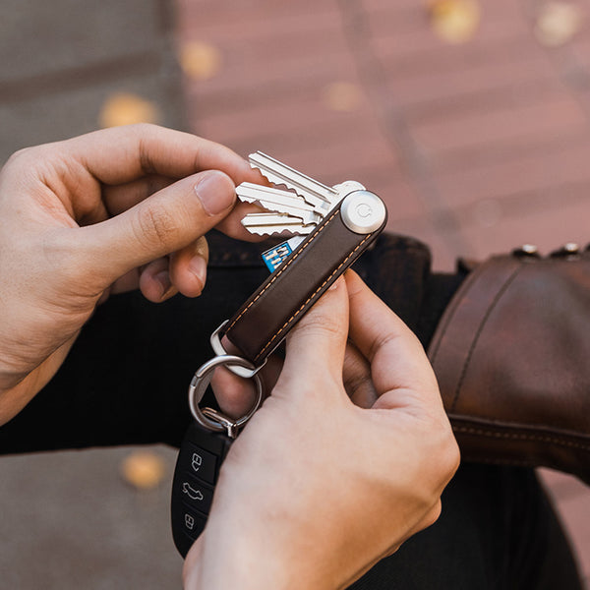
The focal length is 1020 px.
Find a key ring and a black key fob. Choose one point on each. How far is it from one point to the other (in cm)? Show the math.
Key ring: at (214, 415), depth ≈ 46.2 cm
Black key fob: at (196, 483), depth ≈ 45.7 cm
Offset across the image ≈ 3.1 cm
Depth offset = 46.2 - 45.7 = 0.5 cm
Total distance = sqrt(offset across the image^2 + depth offset^2) = sqrt(3.1^2 + 0.5^2) = 3.1 cm
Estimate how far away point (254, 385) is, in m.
0.477
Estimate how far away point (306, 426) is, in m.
0.412
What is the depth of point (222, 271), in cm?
54.8
